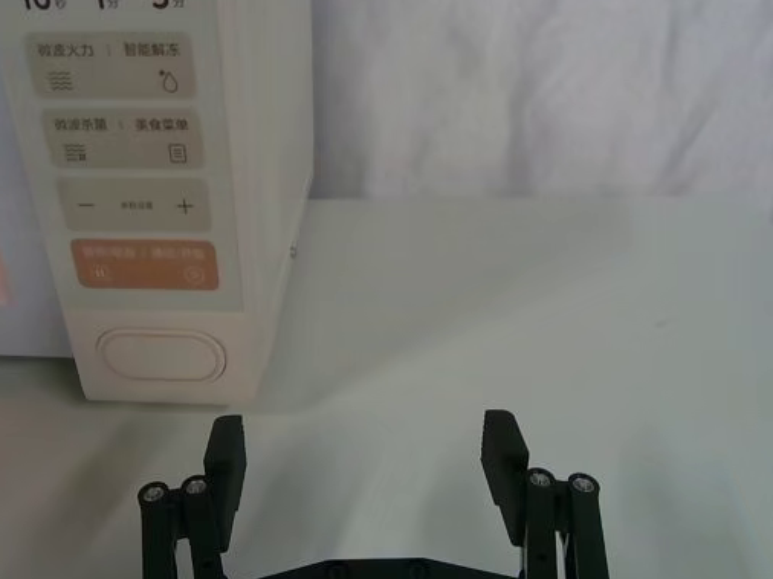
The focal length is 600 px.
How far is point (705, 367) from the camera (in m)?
0.32
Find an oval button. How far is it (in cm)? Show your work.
Pixel: (162, 359)
Opposite edges: (99, 353), (224, 359)
Size in the image = √((224 − 99)² + (359 − 353)²) = 125 px
Actual size ≈ 5.6 cm
Depth = focal length × actual size ÷ size in the image = 600 × 5.6 ÷ 125 = 26.9 cm
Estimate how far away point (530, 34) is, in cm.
52.9
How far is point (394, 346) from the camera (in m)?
0.34
